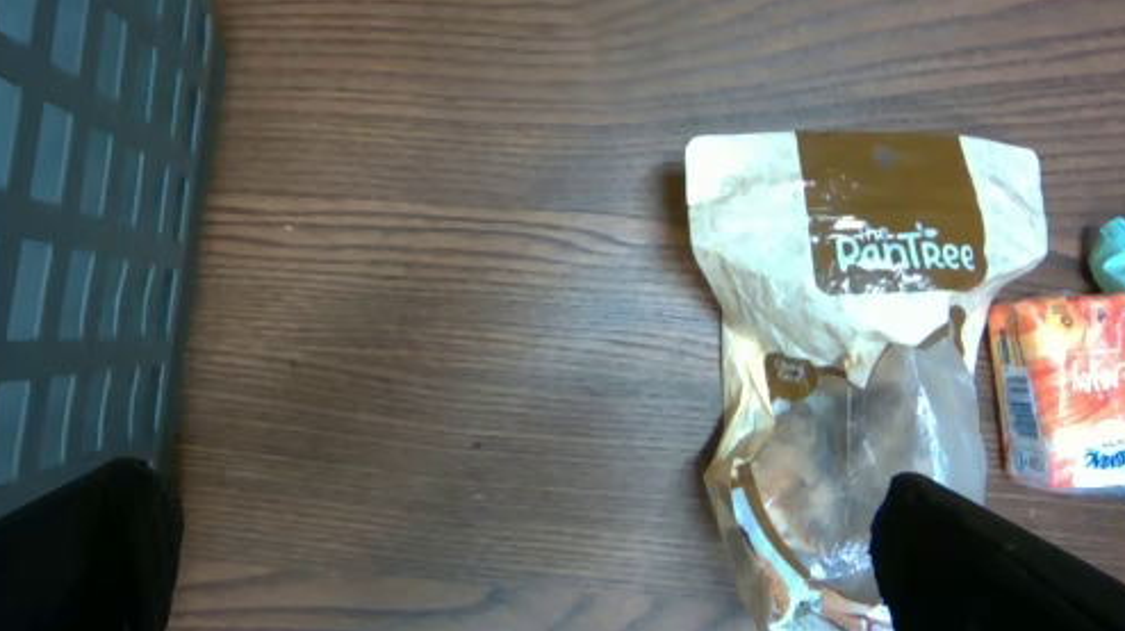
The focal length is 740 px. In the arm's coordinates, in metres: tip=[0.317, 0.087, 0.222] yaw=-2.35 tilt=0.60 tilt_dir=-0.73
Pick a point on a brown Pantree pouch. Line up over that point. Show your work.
Brown Pantree pouch: pixel (864, 231)
Spot straight below the gripper: (533, 398)
Offset right in the picture ≈ 0.123 m
Offset up in the picture ≈ 0.065 m
Picture right, in the arm's axes = (cos(yaw), sin(yaw)) = (cos(-2.35), sin(-2.35)) = (-0.703, -0.711)
Picture up, in the arm's axes = (-sin(yaw), cos(yaw)) = (0.711, -0.703)
Move = offset right · picture right + offset up · picture up = 0.123 · (-0.703, -0.711) + 0.065 · (0.711, -0.703) = (-0.040, -0.133) m
Target = tip + move = (0.317, 0.087) + (-0.040, -0.133) = (0.277, -0.046) m
Distance to move = √((-0.040)² + (-0.133)²) = 0.139 m
Lined up to begin with (within 0.02 m)? 0.139 ≥ 0.02, so no
